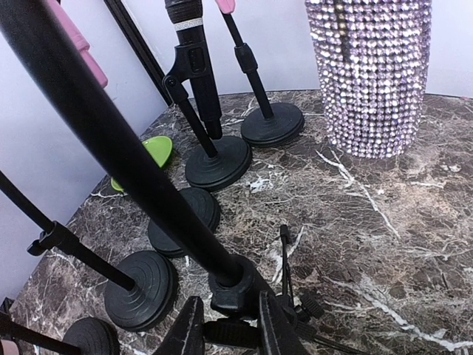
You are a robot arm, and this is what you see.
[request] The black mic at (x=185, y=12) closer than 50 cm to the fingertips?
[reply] yes
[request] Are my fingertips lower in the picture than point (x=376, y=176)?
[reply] Yes.
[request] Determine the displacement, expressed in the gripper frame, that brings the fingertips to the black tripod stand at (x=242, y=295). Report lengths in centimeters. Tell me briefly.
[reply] Should be 0.4 cm right, 1.4 cm up and 0.5 cm back.
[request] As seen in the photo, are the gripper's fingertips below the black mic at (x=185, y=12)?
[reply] Yes.
